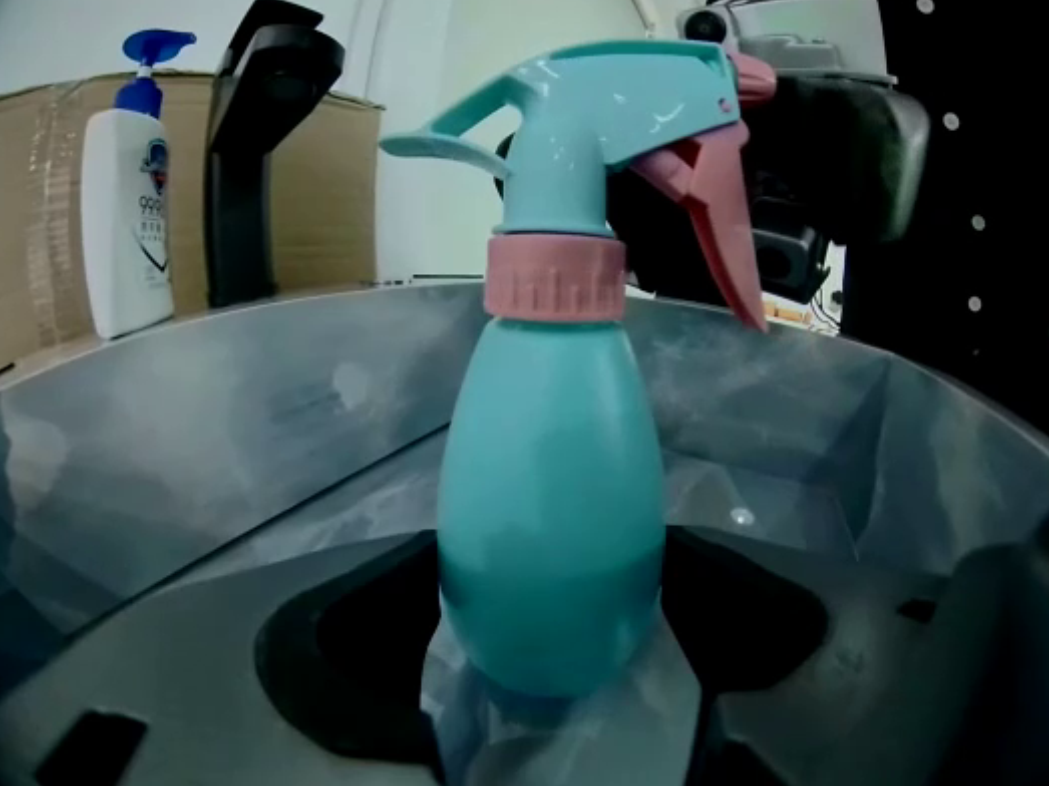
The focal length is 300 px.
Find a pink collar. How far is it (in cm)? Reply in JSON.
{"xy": [554, 275], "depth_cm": 5.8}
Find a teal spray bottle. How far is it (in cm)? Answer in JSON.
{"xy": [550, 512], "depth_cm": 5.8}
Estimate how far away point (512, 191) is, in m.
0.060
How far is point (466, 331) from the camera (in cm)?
27.4
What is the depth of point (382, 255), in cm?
31.2
